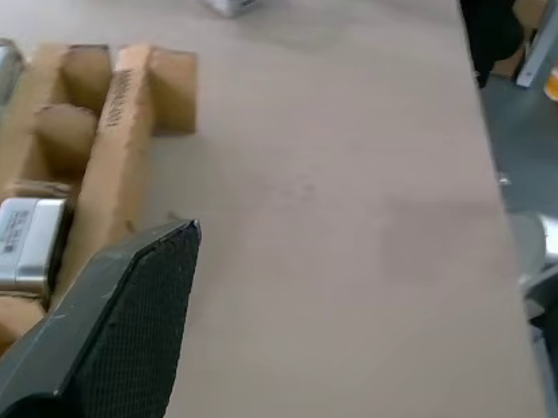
(1) Can you tell if the surface at <54, 66> is closer to the camera than the surface at <51, 301>?
Solution: no
(2) Quick one: depth of the surface at <454, 245>? In m, please. Reply in plain English.
Solution: Estimated at 0.264 m.
(3) What depth would a depth sensor at the camera report for the surface at <361, 44>? In m, please. Reply in plain English.
Solution: 0.367 m from the camera.
(4) Checking: how far is the surface at <449, 78> from my camera right now? In m, please. Reply in plain English.
Solution: Estimated at 0.350 m.
(5) Looking at this photo, what's the depth of the surface at <94, 162>? In m, please. Reply in plain English.
Solution: 0.240 m or so.
(6) What is the depth value of the surface at <479, 227>? In m, please. Reply in plain English.
Solution: Depth: 0.272 m.
